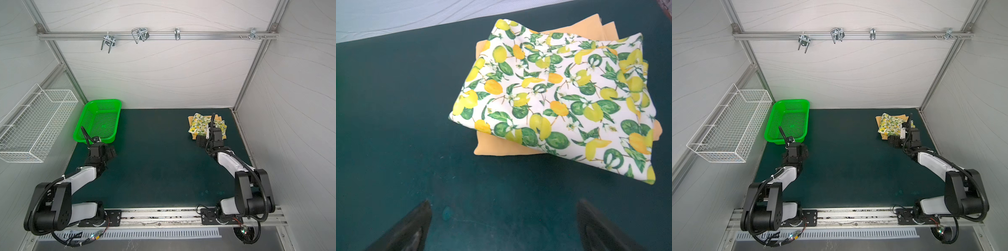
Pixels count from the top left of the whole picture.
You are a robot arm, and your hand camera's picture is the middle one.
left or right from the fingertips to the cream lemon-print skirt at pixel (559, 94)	right
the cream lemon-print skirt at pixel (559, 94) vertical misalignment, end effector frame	0.036 m up
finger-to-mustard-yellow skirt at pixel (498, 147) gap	0.114 m
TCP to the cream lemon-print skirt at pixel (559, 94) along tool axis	0.126 m
